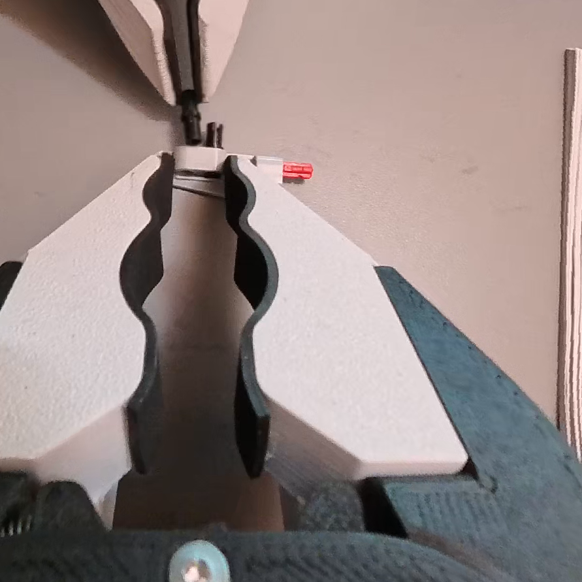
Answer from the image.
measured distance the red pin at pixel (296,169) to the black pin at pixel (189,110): 3.6 cm
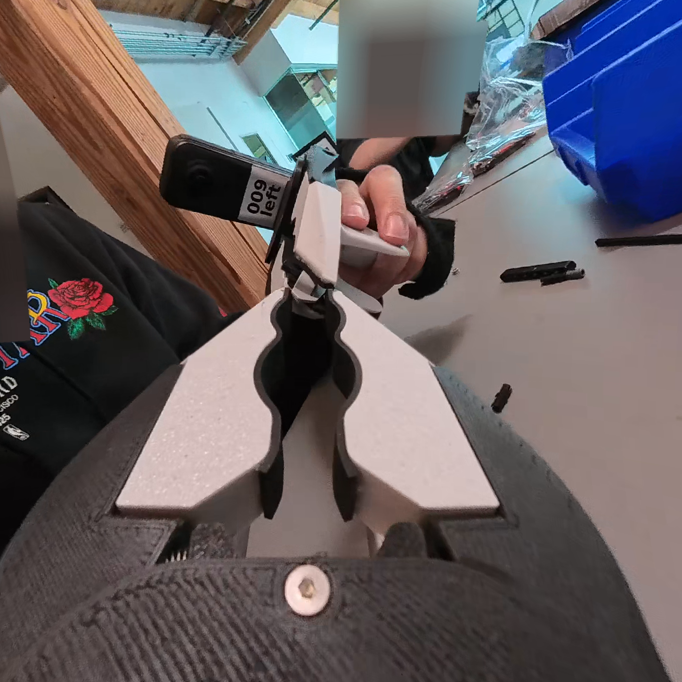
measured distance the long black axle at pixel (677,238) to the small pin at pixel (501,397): 14.2 cm
